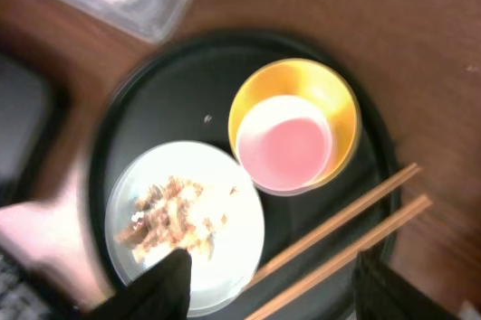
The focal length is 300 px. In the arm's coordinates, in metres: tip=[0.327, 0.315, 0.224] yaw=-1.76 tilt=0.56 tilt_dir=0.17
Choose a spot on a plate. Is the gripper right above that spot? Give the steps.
Plate: at (236, 211)
Where the gripper would land: (317, 208)
Offset right in the image ≈ -0.088 m
Offset up in the image ≈ -0.006 m
Image right, in the arm's axes = (cos(yaw), sin(yaw)) = (cos(-1.76), sin(-1.76)) = (-0.188, -0.982)
Image up, in the arm's axes = (-sin(yaw), cos(yaw)) = (0.982, -0.188)
Move = offset right * image right + offset up * image up = -0.088 * (-0.188, -0.982) + (-0.006) * (0.982, -0.188) = (0.011, 0.088) m
Target = tip + move = (0.327, 0.315) + (0.011, 0.088) = (0.338, 0.403) m
Distance to move = sqrt(0.011^2 + 0.088^2) = 0.089 m
Lined up (within 0.02 m)? 0.089 >= 0.02, so no
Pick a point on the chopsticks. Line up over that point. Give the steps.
Chopsticks: at (360, 246)
Where the gripper would land: (317, 208)
Offset right in the image ≈ 0.044 m
Offset up in the image ≈ -0.037 m
Image right, in the arm's axes = (cos(yaw), sin(yaw)) = (cos(-1.76), sin(-1.76)) = (-0.188, -0.982)
Image up, in the arm's axes = (-sin(yaw), cos(yaw)) = (0.982, -0.188)
Move = offset right * image right + offset up * image up = 0.044 * (-0.188, -0.982) + (-0.037) * (0.982, -0.188) = (-0.045, -0.036) m
Target = tip + move = (0.327, 0.315) + (-0.045, -0.036) = (0.282, 0.279) m
Distance to move = sqrt((-0.045)^2 + (-0.036)^2) = 0.058 m
Lined up to begin with (within 0.02 m)? 0.058 >= 0.02, so no
